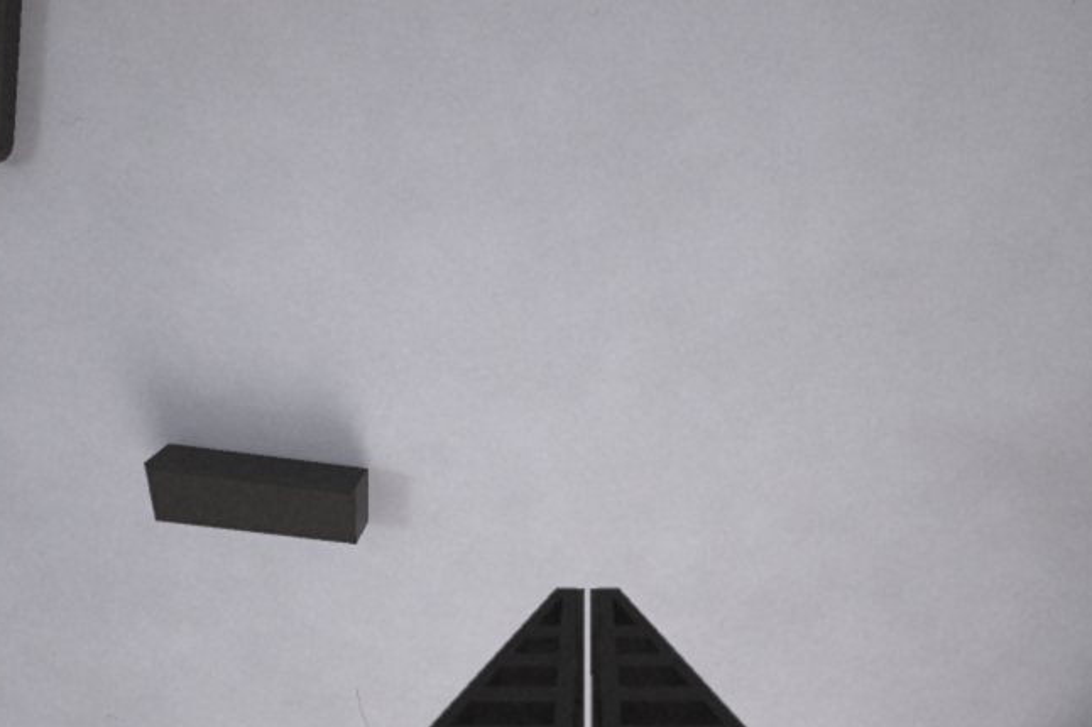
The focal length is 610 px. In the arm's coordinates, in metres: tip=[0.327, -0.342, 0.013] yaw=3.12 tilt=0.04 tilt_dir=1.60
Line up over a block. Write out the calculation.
Block: at (257, 494)
Going straight down, the gripper lands at: (586, 377)
Gap right in the picture: about -0.112 m
Gap up in the picture: about -0.035 m
Picture right, in the arm's axes = (cos(yaw), sin(yaw)) = (cos(3.12), sin(3.12)) = (-1.000, 0.022)
Picture up, in the arm's axes = (-sin(yaw), cos(yaw)) = (-0.022, -1.000)
Move = gap right * picture right + gap up * picture up = -0.112 * (-1.000, 0.022) + (-0.035) * (-0.022, -1.000) = (0.113, 0.033) m
New position = tip + move = (0.327, -0.342) + (0.113, 0.033) = (0.440, -0.309) m
Distance to move = sqrt(0.113^2 + 0.033^2) = 0.118 m
Lined up to begin with (within 0.02 m)? 0.118 >= 0.02, so no
